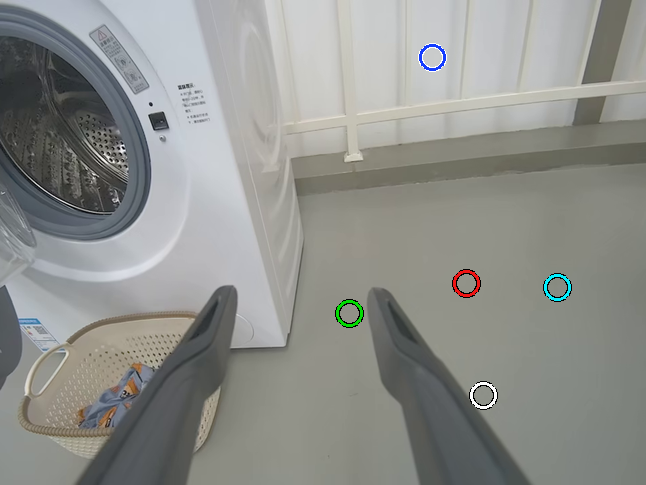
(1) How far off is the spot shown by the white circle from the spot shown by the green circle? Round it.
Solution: 27 cm
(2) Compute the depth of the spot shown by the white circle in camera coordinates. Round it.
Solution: 53 cm
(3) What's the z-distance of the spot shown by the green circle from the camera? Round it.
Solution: 70 cm
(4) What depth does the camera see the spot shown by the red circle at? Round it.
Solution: 74 cm
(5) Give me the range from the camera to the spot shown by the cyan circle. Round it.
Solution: 70 cm
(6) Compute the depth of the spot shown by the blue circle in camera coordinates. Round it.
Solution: 109 cm
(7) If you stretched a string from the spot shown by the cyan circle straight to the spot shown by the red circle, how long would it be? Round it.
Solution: 17 cm
